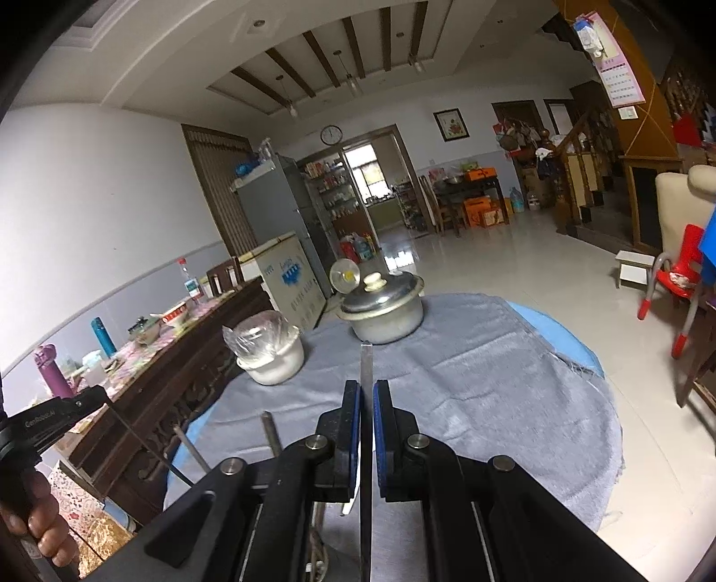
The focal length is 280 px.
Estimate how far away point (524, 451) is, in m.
0.272
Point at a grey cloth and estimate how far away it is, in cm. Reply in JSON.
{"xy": [483, 384], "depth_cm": 40.9}
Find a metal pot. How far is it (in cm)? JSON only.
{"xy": [384, 310], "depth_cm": 58.5}
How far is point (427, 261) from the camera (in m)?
3.166
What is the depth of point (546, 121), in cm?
331.8
